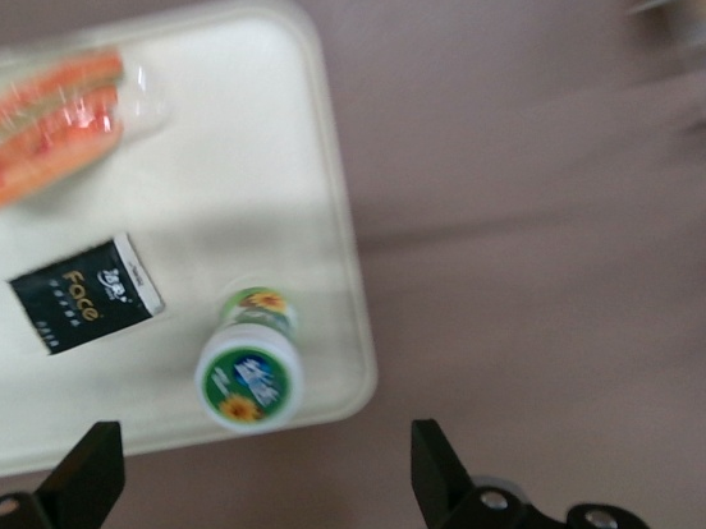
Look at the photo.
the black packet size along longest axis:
7 cm.
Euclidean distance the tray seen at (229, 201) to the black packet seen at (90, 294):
10 cm.
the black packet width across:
5 cm.
